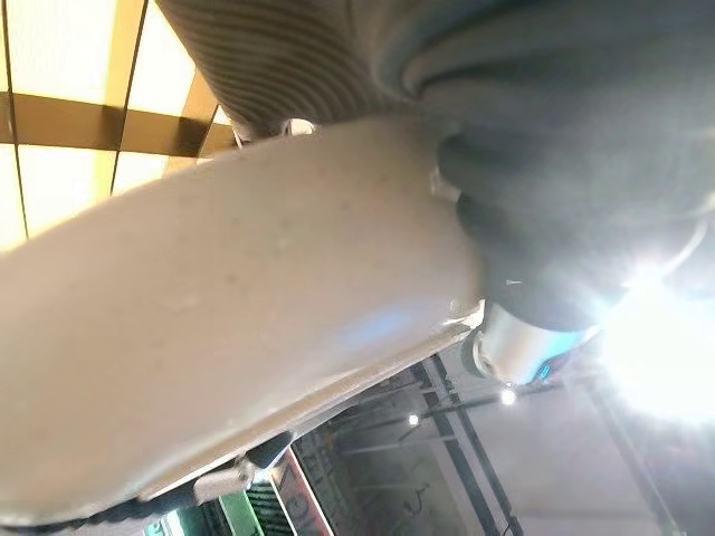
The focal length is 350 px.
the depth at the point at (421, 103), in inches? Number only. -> 2.4
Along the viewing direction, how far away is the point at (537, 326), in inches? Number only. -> 2.9
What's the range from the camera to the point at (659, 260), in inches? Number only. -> 2.4
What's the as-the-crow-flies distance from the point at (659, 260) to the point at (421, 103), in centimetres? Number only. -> 5.0
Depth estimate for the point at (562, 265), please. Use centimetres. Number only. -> 6.5
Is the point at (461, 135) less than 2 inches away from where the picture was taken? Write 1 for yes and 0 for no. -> 0
